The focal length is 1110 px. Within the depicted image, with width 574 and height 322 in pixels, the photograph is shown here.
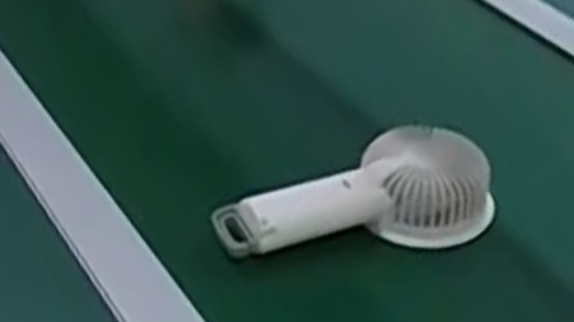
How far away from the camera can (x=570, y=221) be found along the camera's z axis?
0.757m

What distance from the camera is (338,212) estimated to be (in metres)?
0.688

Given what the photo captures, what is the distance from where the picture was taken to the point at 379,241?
700 millimetres

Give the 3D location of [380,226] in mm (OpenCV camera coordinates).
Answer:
(58, 41, 696)

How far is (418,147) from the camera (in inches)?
27.37

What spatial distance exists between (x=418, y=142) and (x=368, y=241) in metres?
0.069

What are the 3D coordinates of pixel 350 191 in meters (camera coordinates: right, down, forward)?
(0.039, 0.019, 0.688)

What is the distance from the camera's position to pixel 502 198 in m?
0.739

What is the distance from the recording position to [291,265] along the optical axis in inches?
27.06

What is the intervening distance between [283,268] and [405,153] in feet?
0.342

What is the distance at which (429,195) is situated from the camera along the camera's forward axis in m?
0.692

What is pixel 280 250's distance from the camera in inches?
26.79

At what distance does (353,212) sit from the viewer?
2.264 ft

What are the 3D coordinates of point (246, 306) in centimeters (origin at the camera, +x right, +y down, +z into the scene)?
(-2.5, 9.0, 68.7)
